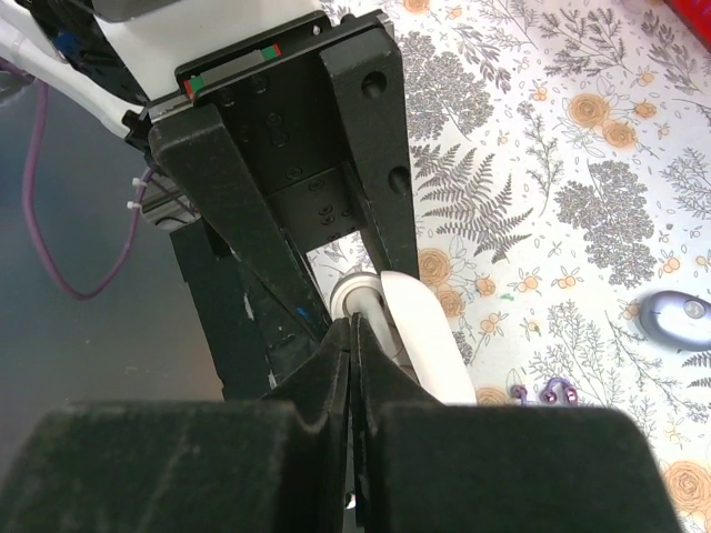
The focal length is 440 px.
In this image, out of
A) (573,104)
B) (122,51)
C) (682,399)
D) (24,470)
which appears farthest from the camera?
(573,104)

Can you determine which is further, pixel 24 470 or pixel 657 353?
pixel 657 353

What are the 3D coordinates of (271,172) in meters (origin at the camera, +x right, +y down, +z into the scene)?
(-0.030, -0.036, 0.158)

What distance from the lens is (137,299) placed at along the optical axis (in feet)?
1.602

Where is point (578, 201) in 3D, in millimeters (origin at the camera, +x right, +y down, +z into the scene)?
(224, -70, 437)

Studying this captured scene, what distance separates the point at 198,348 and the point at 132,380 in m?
0.081

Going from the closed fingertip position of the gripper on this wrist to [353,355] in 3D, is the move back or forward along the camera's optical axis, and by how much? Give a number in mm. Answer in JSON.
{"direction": "back", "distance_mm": 40}

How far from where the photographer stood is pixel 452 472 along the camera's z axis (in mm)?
32

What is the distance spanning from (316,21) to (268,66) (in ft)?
0.072

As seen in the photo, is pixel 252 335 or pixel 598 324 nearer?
pixel 598 324

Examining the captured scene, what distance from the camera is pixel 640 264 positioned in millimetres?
414

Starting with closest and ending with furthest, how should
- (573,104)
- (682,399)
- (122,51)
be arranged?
(122,51) → (682,399) → (573,104)

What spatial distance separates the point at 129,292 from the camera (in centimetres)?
49.2

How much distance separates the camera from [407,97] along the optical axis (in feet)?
1.620

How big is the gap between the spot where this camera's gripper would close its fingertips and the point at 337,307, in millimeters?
9

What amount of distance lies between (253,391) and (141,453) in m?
0.434

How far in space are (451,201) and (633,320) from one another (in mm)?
206

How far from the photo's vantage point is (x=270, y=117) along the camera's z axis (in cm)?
13.7

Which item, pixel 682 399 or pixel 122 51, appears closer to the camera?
pixel 122 51

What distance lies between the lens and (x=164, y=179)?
0.516 m

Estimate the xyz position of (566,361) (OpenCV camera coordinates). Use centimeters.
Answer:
(19.6, 8.4, 40.5)

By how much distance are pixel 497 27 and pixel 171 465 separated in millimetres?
578

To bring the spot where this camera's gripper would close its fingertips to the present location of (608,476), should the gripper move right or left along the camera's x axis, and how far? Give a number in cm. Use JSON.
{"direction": "right", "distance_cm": 2.0}

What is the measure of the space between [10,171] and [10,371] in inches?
10.10

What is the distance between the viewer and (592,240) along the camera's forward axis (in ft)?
1.399

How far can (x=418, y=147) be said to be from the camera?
47.7 centimetres

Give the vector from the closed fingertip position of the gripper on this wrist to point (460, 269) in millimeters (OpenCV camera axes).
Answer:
(107, -21, 291)
